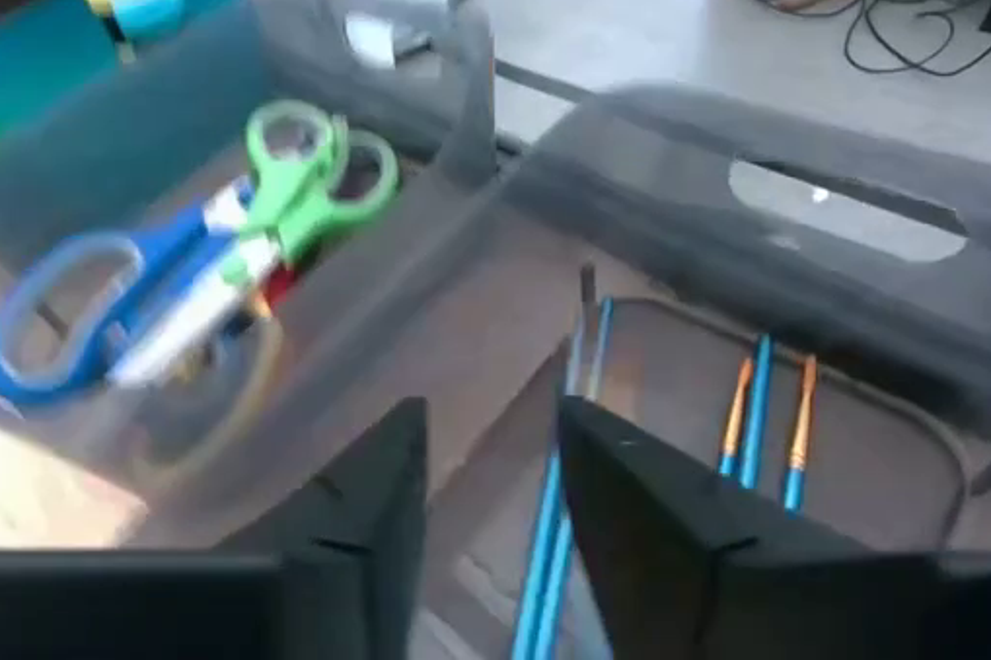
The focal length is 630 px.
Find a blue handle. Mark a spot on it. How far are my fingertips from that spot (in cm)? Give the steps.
Where the fingertips would meet: at (490, 421), depth ≈ 10.9 cm
Blue handle: at (26, 386), depth ≈ 17.8 cm
Ahead = object depth − fingertip depth = 17.8 − 10.9 = 6.9 cm
Right of the fingertips ≈ -12.5 cm
Down from the fingertips ≈ 0.2 cm
Straight-line distance = √(ahead² + right² + down²) = √(6.9² + (-12.5)² + 0.2²) = 14.3 cm
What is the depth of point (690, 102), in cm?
17.4
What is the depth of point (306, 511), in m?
0.065
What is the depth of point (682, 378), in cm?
20.8
